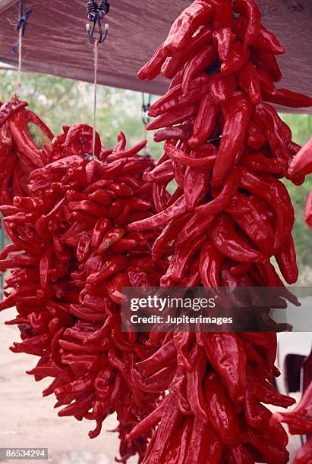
From this vantage point, how far off is the spot at [213, 260]?
Options: 2.5 feet | 8.4 feet | 4.6 feet | 1.4 feet
4.6 feet
Which of the two, the spot at [96, 396] or the red chili pepper located at [231, 136], is further from the camera?
Options: the spot at [96, 396] | the red chili pepper located at [231, 136]
the spot at [96, 396]
What's the distance to the spot at [207, 148] from the camera position?
Options: 0.8 feet | 1.4 feet | 2.5 feet | 4.6 feet
4.6 feet
Tell me the distance from the viewpoint to the spot at [279, 302].
Options: 2.7 feet | 4.7 feet | 8.2 feet
4.7 feet
How far do you reckon the red chili pepper located at [231, 136] is from the spot at [96, 396]?
Options: 2.6 feet | 1.7 feet
2.6 feet
